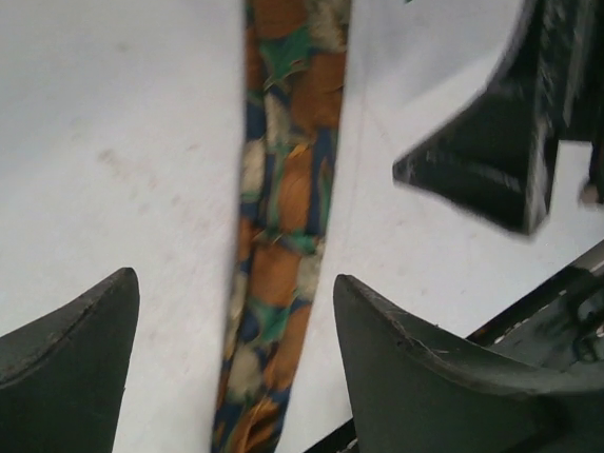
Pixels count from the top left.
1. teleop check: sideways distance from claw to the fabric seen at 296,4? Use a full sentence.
Taken left-right from the claw, the fabric seen at 296,4 is located 4.2 centimeters to the right.
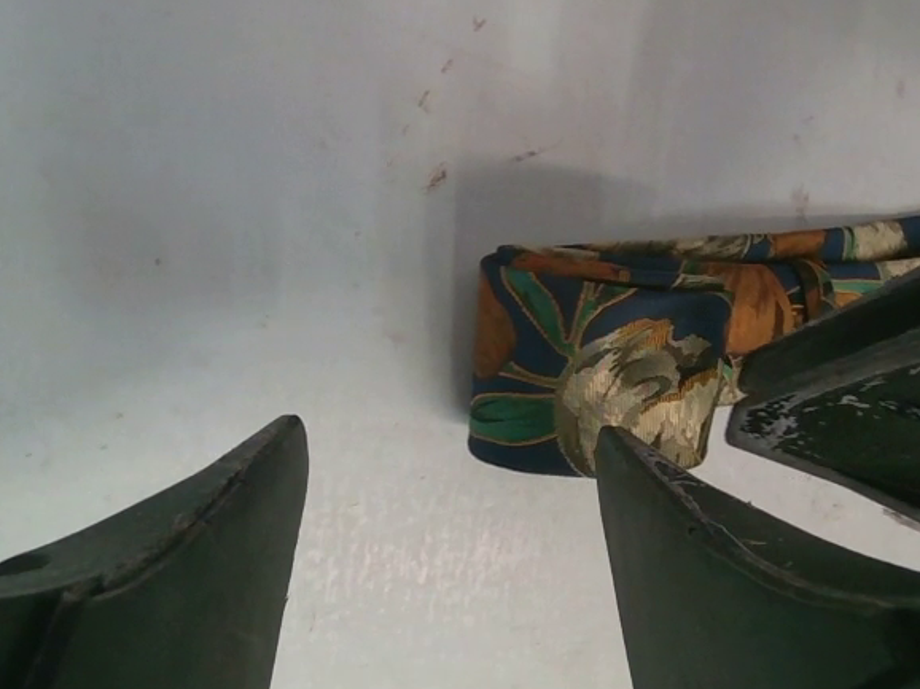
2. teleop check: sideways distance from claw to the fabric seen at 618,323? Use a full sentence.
Taken left-right from the claw, the fabric seen at 618,323 is located 4.2 centimeters to the right.
